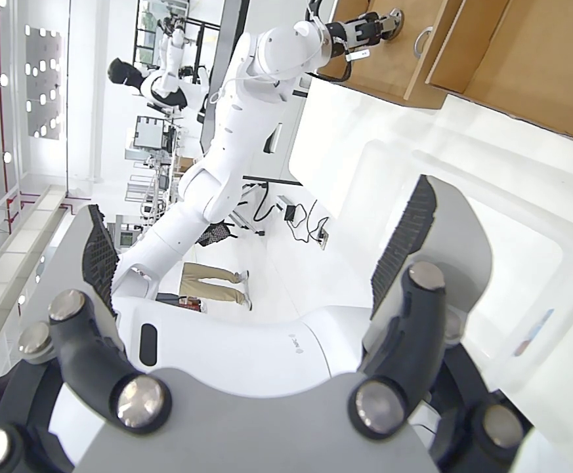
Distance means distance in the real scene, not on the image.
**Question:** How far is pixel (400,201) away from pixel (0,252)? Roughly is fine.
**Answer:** Around 6.3 metres

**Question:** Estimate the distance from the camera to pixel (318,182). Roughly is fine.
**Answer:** Around 0.8 metres

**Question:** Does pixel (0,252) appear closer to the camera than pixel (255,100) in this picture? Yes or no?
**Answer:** No

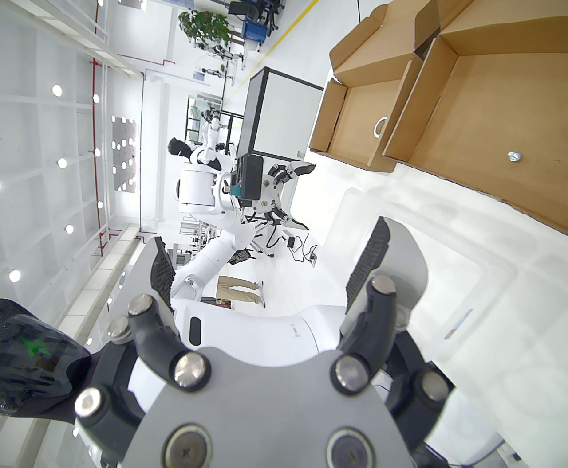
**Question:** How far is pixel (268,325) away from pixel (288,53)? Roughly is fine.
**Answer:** Around 3.8 metres

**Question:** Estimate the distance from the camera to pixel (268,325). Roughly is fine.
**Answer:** Around 0.5 metres

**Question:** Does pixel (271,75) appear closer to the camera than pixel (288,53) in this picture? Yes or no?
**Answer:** Yes

